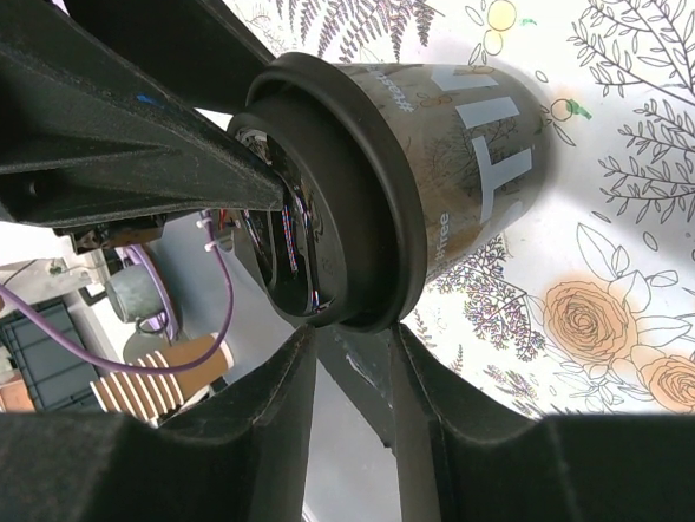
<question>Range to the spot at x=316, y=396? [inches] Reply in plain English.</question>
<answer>In this image, the depth of the spot at x=316, y=396 is roughly 19.0 inches.</answer>
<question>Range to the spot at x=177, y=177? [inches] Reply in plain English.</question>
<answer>In this image, the depth of the spot at x=177, y=177 is roughly 5.5 inches.</answer>
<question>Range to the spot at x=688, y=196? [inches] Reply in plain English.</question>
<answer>In this image, the depth of the spot at x=688, y=196 is roughly 5.8 inches.</answer>
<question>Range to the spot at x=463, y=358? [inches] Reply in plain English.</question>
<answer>In this image, the depth of the spot at x=463, y=358 is roughly 10.6 inches.</answer>
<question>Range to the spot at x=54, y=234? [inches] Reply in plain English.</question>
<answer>In this image, the depth of the spot at x=54, y=234 is roughly 14.5 inches.</answer>
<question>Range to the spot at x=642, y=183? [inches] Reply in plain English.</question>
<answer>In this image, the depth of the spot at x=642, y=183 is roughly 6.2 inches.</answer>
